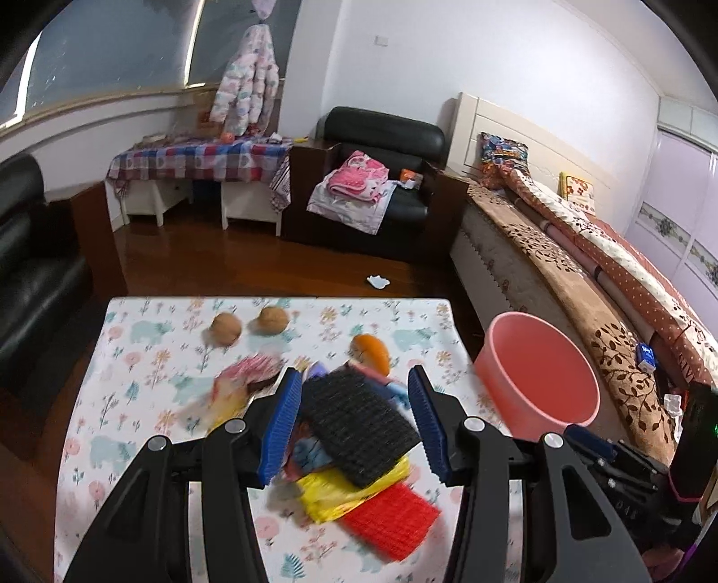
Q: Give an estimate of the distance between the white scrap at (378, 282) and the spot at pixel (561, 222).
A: Roughly 89.5 cm.
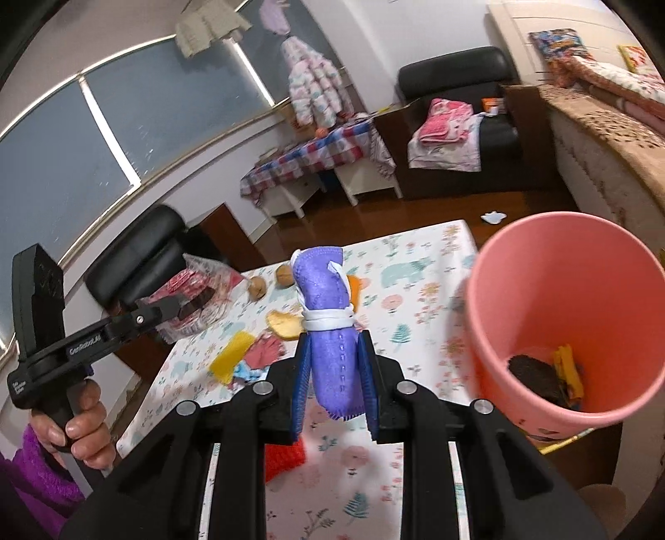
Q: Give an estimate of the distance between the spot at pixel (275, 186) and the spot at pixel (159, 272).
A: Roughly 107.0 cm.
